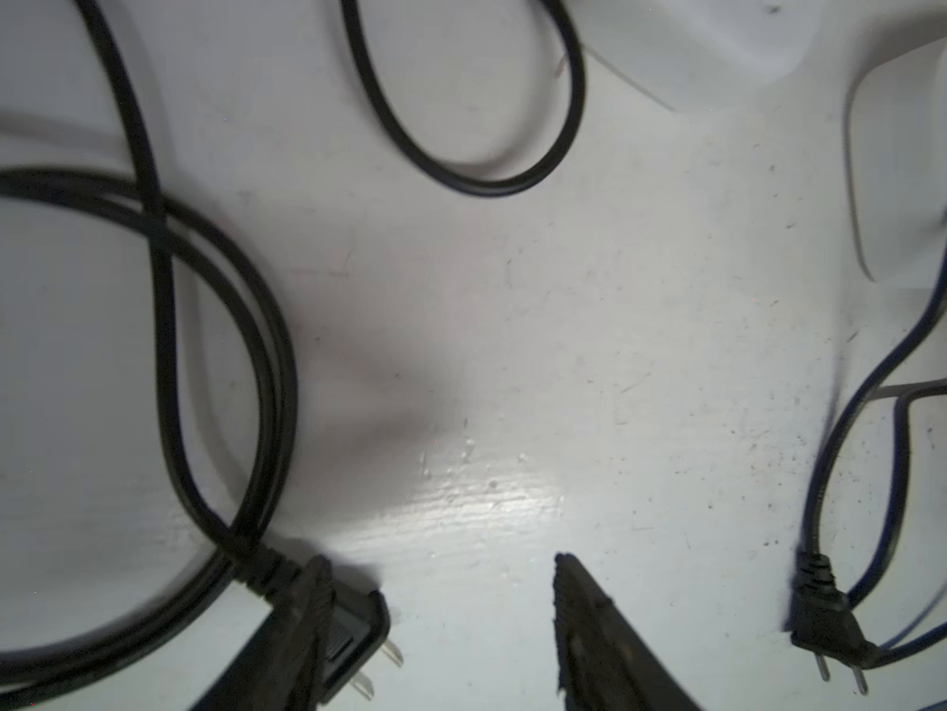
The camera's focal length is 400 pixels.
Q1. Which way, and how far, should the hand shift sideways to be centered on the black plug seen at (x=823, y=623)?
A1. 0.177 metres right

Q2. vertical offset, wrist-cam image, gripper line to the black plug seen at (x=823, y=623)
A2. 0.102 metres down

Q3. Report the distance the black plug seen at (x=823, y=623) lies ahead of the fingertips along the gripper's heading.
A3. About 0.048 metres

